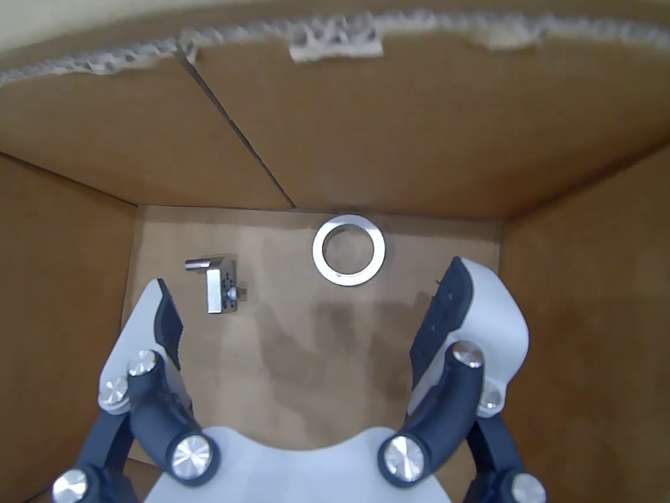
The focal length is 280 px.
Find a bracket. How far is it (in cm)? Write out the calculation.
Location: (215, 286)
Endpoints: (208, 257), (226, 312)
Apparent size = √((226 − 208)² + (312 − 257)²) = 58 px
Physical size ≈ 4.3 cm
Distance from the camera = focal length × physical size ÷ apparent size = 280 × 4.3 ÷ 58 = 20.8 cm
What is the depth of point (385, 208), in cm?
18.7
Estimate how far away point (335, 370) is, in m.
0.203
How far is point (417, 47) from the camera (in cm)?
6.3
